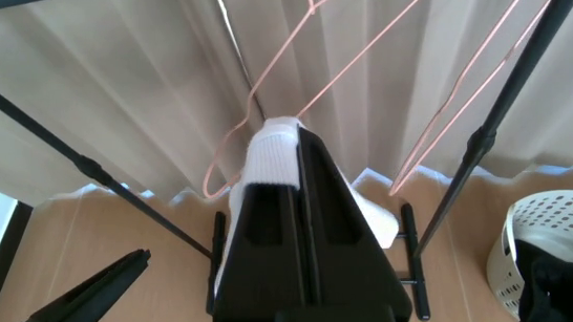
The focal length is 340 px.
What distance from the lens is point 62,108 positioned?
0.958m

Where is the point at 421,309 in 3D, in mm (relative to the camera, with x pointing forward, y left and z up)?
(1155, -443, -490)

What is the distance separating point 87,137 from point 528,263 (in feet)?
4.545

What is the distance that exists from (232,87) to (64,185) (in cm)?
115.1

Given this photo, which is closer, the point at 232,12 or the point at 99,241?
the point at 232,12

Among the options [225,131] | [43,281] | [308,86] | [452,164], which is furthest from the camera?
[43,281]

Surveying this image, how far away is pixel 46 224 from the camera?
1658 millimetres

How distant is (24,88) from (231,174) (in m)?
0.691

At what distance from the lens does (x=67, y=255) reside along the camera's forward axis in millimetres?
1542

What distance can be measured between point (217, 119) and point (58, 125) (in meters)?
0.538

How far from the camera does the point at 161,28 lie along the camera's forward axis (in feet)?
2.267

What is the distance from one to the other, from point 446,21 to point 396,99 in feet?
0.768

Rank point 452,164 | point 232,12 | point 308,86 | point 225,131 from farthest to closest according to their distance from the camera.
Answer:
point 452,164
point 225,131
point 308,86
point 232,12

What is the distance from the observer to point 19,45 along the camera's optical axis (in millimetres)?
745

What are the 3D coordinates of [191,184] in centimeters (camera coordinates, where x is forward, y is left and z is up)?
(138.6, 39.1, -9.5)

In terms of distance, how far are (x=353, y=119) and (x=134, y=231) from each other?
1.143m

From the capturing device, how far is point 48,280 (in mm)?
1491

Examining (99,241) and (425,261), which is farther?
(99,241)

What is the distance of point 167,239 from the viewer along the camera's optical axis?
149.3cm

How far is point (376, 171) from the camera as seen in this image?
1.317 m

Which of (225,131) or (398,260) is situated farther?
(398,260)

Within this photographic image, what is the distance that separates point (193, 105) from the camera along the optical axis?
903 millimetres

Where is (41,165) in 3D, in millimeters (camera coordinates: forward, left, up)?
(1305, 987, -17)
